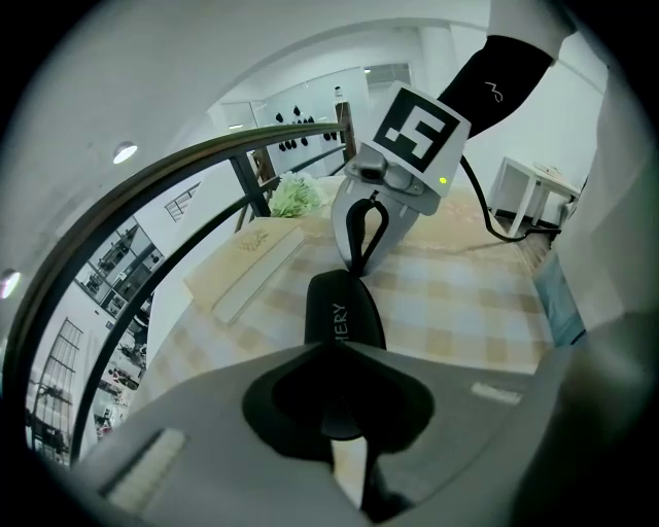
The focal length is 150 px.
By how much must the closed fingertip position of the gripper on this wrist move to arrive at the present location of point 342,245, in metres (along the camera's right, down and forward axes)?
(0.005, -0.078, 0.075)

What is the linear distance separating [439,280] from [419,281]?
2.8 centimetres

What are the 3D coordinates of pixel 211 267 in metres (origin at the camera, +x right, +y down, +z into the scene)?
(-0.212, 0.002, 0.236)

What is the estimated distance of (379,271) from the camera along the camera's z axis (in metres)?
0.221

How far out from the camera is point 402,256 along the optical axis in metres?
0.231

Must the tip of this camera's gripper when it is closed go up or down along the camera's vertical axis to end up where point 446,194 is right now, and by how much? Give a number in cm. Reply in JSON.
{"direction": "up", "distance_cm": 11.1}

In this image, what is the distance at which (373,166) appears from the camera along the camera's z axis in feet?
0.386

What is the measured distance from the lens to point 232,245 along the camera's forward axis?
0.889 ft

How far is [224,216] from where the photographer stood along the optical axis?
0.440 metres

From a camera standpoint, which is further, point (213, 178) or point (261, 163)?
point (261, 163)

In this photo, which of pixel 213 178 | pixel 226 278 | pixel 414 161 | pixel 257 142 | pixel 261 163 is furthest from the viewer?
pixel 261 163

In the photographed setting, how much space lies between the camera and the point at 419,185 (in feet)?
0.403

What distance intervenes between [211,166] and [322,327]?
1.838 ft

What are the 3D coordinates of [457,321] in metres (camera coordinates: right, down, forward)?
(0.145, 0.064, 0.143)

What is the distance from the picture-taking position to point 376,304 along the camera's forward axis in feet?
0.608

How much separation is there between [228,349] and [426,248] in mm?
335

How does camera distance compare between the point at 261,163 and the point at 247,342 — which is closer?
the point at 247,342

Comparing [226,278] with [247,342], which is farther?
[226,278]

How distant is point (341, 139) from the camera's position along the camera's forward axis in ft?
4.559

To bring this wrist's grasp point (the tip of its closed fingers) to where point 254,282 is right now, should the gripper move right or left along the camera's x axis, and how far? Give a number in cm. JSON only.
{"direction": "left", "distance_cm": 12.7}

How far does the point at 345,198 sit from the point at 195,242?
0.459 metres

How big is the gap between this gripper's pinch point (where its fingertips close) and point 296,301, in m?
0.117

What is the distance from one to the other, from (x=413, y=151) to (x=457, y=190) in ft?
1.417

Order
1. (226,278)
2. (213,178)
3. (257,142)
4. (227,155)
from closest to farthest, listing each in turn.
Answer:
(226,278) < (227,155) < (257,142) < (213,178)

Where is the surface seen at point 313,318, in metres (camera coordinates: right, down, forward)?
(-0.016, 0.048, 0.136)

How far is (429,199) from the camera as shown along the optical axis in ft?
0.424

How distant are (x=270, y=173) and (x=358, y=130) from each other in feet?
8.673
